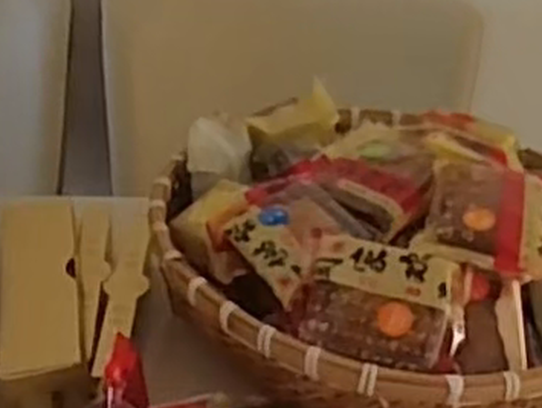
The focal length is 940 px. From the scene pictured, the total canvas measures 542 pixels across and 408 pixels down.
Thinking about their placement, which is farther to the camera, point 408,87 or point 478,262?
point 408,87

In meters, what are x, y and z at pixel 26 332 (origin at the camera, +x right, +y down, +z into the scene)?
(-0.150, 0.079, 0.588)

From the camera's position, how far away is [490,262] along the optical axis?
0.566m

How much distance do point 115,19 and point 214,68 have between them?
13.8 cm

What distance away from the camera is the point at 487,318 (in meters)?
0.571

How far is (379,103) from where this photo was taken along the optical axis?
1210 millimetres

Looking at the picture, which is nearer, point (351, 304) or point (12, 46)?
point (351, 304)

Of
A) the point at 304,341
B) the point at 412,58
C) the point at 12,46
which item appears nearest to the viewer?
the point at 304,341

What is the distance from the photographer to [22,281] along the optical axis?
627 mm

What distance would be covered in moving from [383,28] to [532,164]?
0.472 m

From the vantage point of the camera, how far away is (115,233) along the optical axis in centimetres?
73.2

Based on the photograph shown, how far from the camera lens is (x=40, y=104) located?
107.3 cm

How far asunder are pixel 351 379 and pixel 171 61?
65.0cm

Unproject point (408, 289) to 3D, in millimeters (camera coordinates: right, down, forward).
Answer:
(82, 51, 556)

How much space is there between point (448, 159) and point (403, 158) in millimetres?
31

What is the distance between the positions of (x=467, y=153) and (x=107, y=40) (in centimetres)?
54.0

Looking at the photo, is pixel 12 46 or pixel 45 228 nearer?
pixel 45 228

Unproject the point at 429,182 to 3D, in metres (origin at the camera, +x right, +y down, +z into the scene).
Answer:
(0.107, -0.014, 0.629)

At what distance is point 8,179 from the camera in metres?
1.087

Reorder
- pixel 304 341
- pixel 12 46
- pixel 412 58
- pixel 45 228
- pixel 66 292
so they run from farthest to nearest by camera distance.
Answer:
pixel 412 58 → pixel 12 46 → pixel 45 228 → pixel 66 292 → pixel 304 341

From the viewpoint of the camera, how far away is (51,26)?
1.043 meters

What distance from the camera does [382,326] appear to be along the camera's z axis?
548mm

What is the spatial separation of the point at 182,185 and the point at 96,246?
0.077 m
